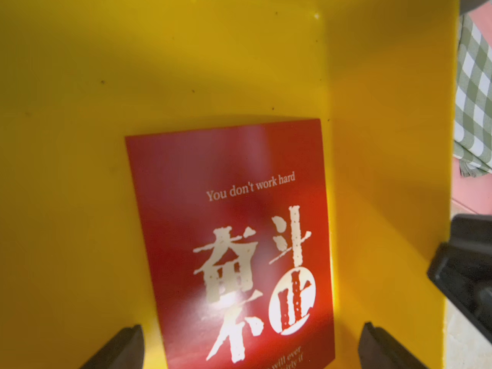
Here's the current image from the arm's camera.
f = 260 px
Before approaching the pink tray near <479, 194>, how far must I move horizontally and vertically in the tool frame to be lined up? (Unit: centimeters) 34.0 to the right and 8.6 down
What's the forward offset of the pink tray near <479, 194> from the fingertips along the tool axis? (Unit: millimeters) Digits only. 266
